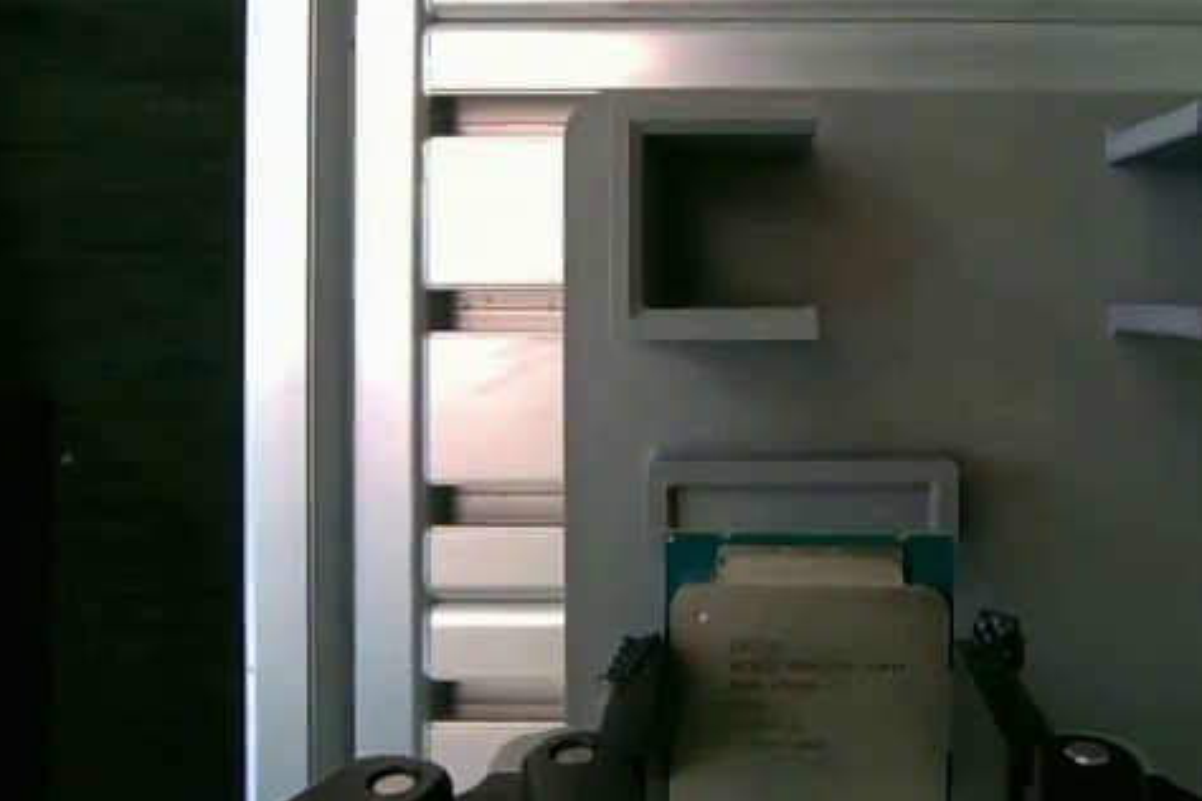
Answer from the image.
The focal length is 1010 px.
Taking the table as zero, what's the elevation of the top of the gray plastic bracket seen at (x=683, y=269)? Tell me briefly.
It reaches 47 mm.

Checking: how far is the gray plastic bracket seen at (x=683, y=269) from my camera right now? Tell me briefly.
The camera is 199 mm from the gray plastic bracket seen at (x=683, y=269).

